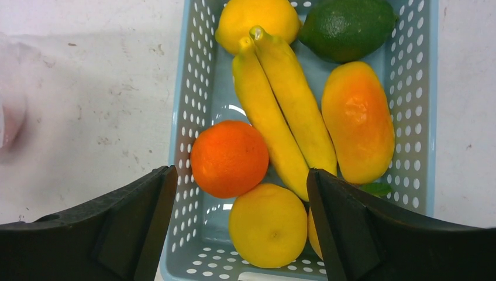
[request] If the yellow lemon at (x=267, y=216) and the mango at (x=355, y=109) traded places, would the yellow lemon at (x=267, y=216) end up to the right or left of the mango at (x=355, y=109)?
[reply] right
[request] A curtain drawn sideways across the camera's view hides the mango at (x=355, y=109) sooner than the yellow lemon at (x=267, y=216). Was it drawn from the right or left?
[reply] right
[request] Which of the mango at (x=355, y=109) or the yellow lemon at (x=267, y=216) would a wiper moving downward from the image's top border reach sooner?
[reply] the mango
